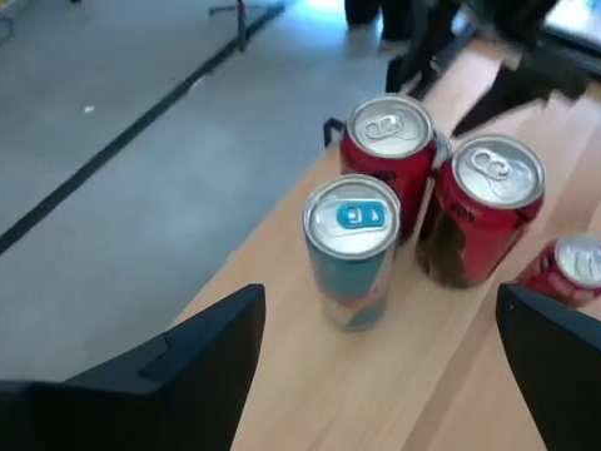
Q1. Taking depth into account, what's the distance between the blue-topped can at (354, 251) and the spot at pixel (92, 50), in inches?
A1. ~92.7in.

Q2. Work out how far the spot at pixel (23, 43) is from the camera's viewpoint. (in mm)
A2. ~2186mm.

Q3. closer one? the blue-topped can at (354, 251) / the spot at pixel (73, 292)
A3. The blue-topped can at (354, 251).

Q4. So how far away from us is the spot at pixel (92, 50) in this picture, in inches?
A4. ~83.2in.

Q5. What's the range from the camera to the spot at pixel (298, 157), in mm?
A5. ~1633mm.

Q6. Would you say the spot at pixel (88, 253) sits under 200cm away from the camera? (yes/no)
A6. Yes.

